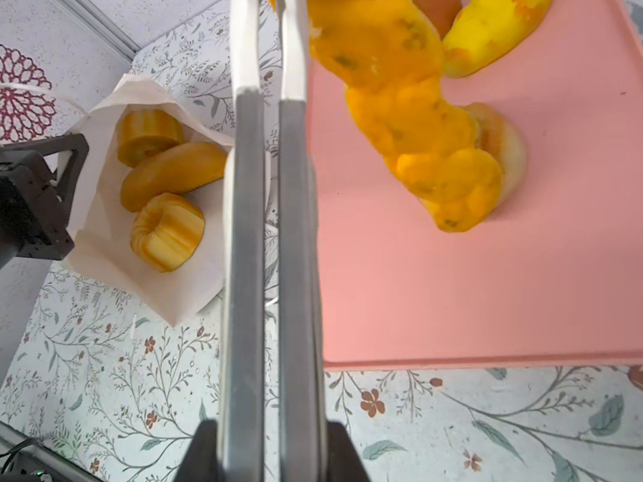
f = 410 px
The surface at (80,401) has a depth from the camera of 48 cm.
The surface at (468,402) has a depth from the camera of 28 cm.
The surface at (442,351) has a depth from the camera of 29 cm.
The surface at (442,370) has a depth from the camera of 29 cm.
The surface at (359,410) has a depth from the camera of 31 cm.
The surface at (463,158) has a depth from the camera of 22 cm.
The distance between the camera and the surface at (545,469) comes out to 25 cm.
